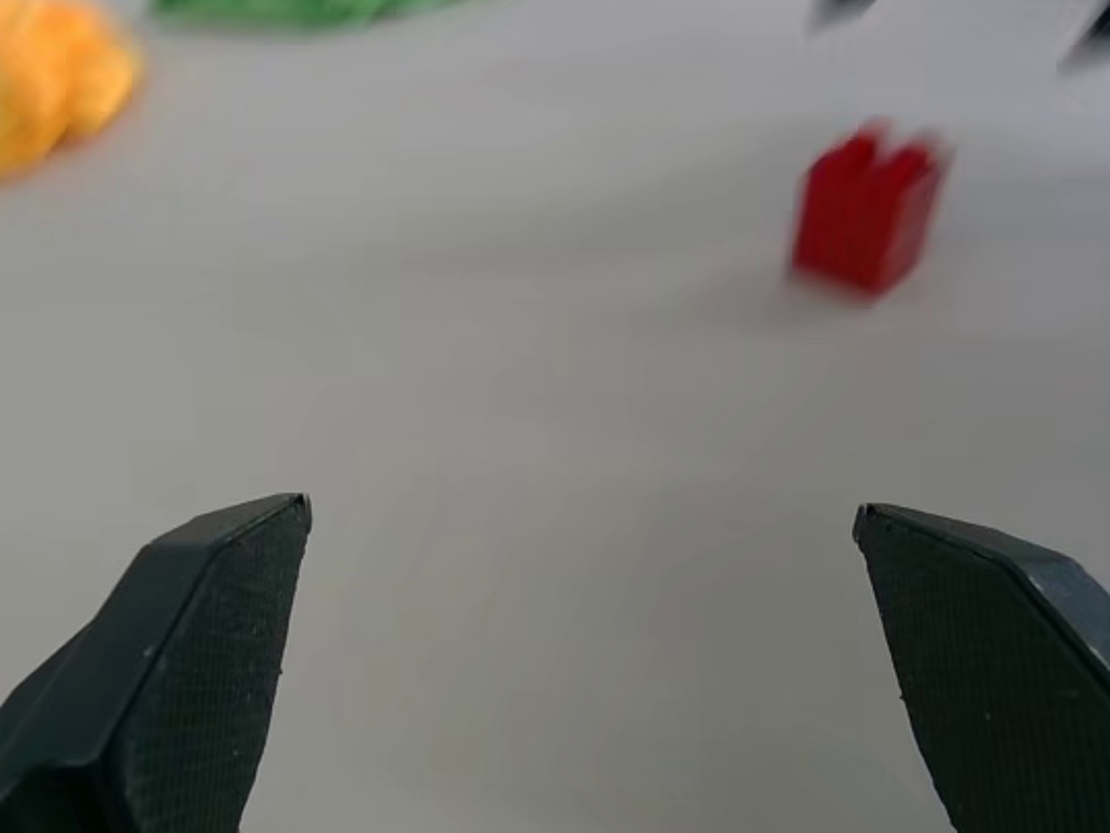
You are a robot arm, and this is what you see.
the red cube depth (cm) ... 25.6
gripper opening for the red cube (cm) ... 4.2
